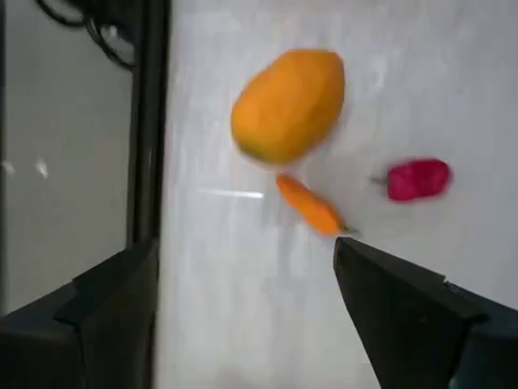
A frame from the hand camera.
**Question:** Which way in the image should the small red pepper near (417, 179) be dragged so it ends up nearer the yellow-orange fruit near (287, 106), left or right?
**Answer:** Left.

**Question:** When passing the small red pepper near (417, 179) over to the yellow-orange fruit near (287, 106), does the object travel leftward in the photo?
**Answer:** Yes.

